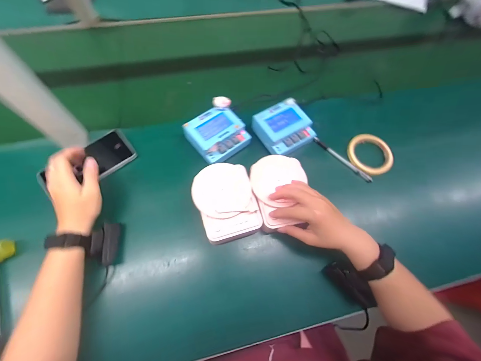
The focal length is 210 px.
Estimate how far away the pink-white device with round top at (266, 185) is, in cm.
38.3
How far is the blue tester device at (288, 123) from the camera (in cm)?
46.1
